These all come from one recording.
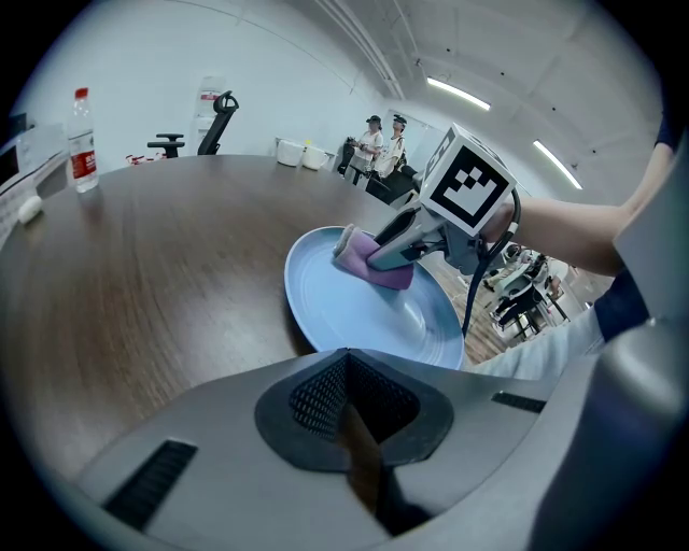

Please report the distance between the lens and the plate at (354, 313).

The camera is 184 mm from the plate at (354, 313).

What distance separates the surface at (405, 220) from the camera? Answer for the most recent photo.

Approximately 228 mm.

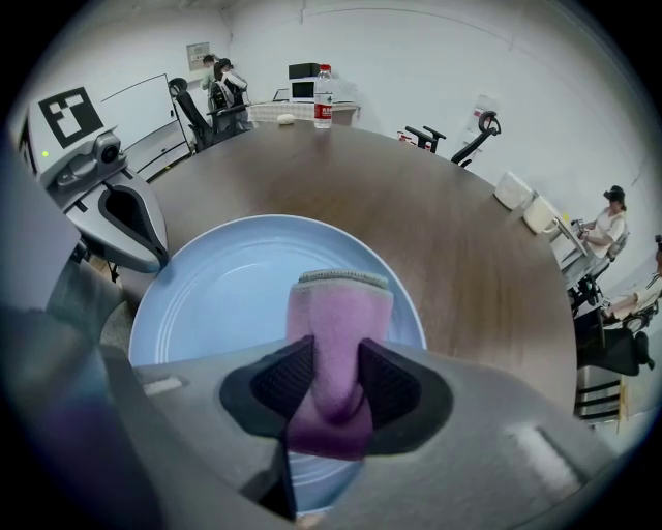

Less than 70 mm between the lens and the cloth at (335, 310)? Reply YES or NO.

NO.

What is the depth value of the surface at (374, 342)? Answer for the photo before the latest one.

It's about 163 mm away.

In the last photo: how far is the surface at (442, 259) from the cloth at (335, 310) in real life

My estimate is 170 mm.

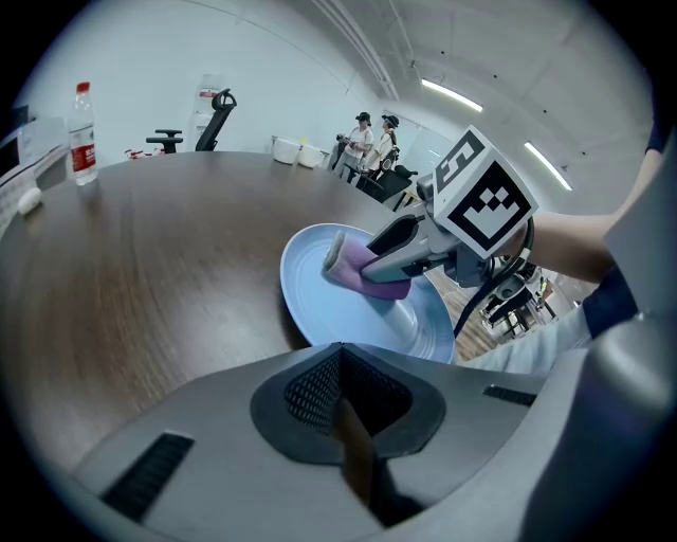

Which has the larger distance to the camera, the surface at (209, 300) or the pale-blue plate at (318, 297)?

That would be the pale-blue plate at (318, 297).

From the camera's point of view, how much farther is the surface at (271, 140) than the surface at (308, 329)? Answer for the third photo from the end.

It's 2006 mm deeper.

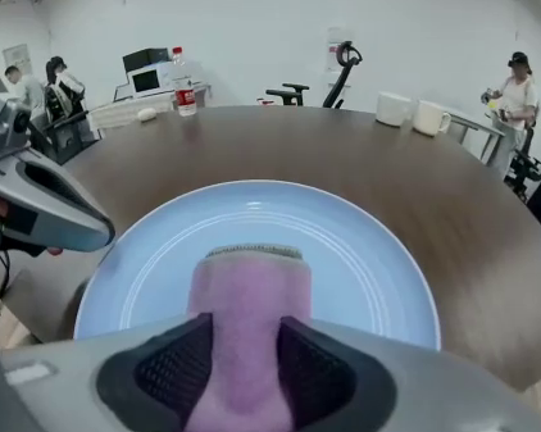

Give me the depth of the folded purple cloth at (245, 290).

I'd estimate 108 mm.

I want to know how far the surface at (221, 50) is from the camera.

Approximately 1938 mm.

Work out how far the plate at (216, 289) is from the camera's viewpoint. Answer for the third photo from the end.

Close to 137 mm.

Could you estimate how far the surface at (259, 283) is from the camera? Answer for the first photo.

Close to 167 mm.

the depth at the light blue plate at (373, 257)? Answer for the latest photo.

Roughly 163 mm from the viewpoint.

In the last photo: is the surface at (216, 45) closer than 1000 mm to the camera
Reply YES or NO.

NO.

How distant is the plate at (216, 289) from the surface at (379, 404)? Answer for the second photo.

Approximately 168 mm.

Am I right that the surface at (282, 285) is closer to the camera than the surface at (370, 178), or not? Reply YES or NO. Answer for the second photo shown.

YES.

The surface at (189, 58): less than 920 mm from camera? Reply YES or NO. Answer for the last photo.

NO.

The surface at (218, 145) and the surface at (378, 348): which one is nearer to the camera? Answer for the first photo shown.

The surface at (378, 348), by the look of it.

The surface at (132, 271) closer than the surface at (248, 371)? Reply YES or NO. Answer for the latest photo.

NO.

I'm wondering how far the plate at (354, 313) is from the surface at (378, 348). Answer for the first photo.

Estimated: 46 mm.

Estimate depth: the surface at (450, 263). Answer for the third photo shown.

The surface at (450, 263) sits about 149 mm away.

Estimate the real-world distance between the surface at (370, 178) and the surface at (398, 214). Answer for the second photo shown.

roughly 109 mm

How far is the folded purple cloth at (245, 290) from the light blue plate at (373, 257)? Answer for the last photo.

Around 119 mm.

